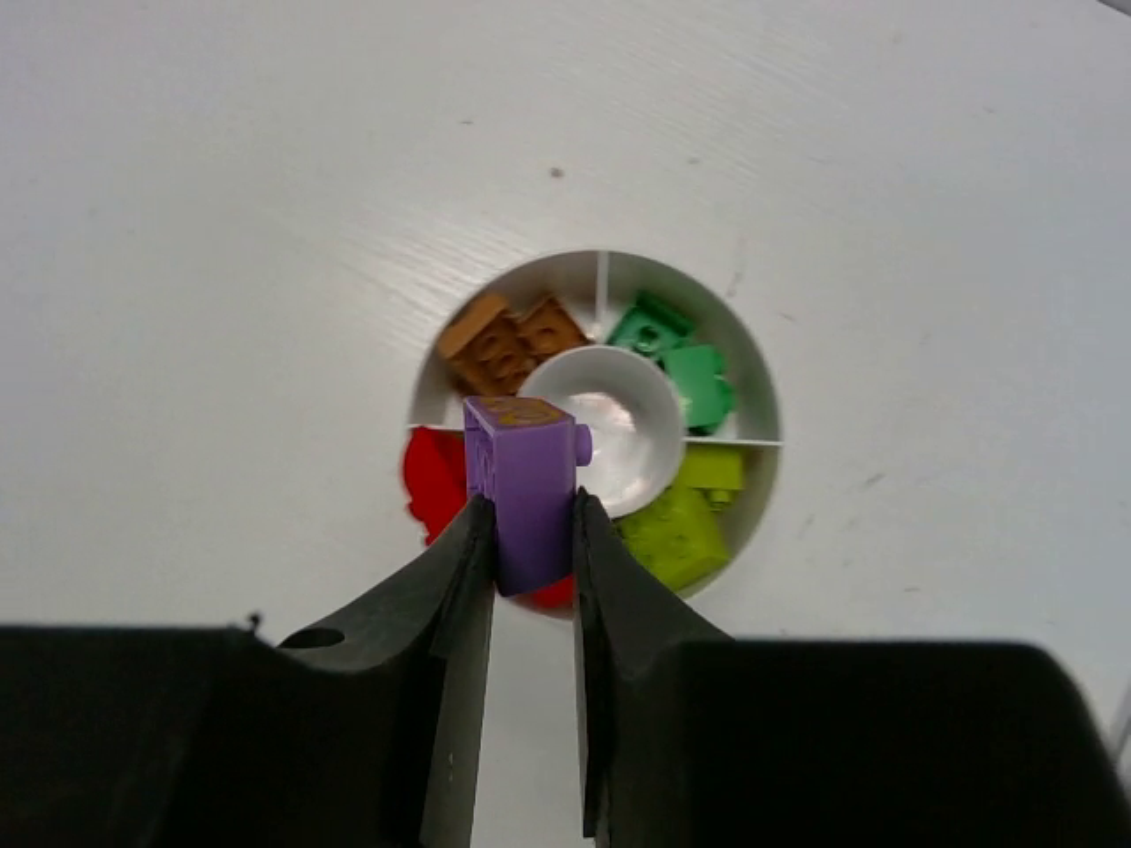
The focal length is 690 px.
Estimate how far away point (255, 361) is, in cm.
36.8
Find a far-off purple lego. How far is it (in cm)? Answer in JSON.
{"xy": [523, 446], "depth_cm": 13.7}
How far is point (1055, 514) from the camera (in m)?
0.362
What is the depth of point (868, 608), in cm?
36.0
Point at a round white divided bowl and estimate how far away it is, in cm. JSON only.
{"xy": [607, 387], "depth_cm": 25.6}
